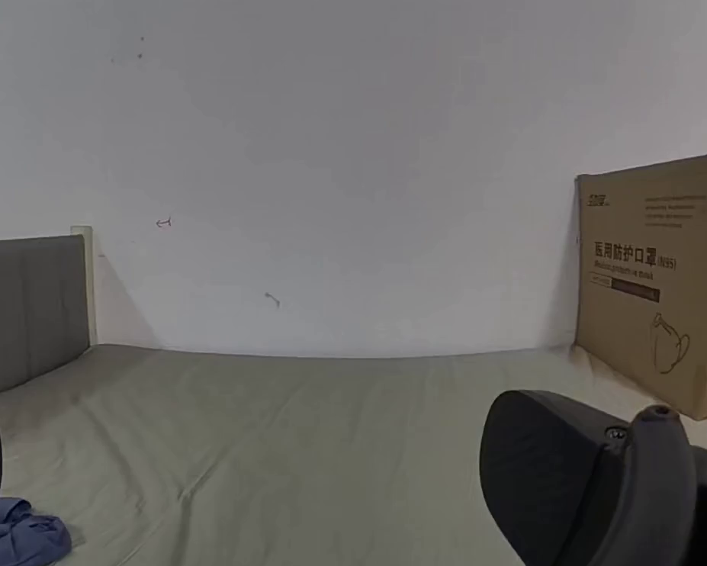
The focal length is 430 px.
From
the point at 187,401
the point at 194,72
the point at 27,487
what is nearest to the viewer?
the point at 27,487

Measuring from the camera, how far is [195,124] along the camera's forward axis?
3.808 ft

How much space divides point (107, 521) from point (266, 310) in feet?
2.702

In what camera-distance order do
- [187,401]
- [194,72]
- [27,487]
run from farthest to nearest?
[194,72], [187,401], [27,487]

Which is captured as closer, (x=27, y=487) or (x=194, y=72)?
(x=27, y=487)

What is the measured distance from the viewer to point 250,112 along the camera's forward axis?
1160mm

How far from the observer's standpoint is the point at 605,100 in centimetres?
117.4

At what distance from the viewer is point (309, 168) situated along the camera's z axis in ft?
3.909

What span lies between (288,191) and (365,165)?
231 mm

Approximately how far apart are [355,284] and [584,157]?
802 mm

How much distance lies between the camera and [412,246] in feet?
4.051

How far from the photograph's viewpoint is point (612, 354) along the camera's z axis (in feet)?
3.485

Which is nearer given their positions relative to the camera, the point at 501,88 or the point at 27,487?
the point at 27,487

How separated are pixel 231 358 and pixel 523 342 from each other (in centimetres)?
86.4

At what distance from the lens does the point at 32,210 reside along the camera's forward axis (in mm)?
1177

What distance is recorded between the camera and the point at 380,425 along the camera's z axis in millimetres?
840

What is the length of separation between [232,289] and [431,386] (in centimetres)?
62.1

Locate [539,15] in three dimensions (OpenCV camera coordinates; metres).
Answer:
(0.638, -0.778, 1.127)

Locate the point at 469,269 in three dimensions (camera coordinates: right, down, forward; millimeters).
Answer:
(336, -29, 1249)

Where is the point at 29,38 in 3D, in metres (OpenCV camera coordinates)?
(-1.154, -0.856, 1.070)

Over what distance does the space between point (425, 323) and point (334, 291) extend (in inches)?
11.11

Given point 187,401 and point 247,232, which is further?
point 247,232

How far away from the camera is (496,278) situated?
125.6cm
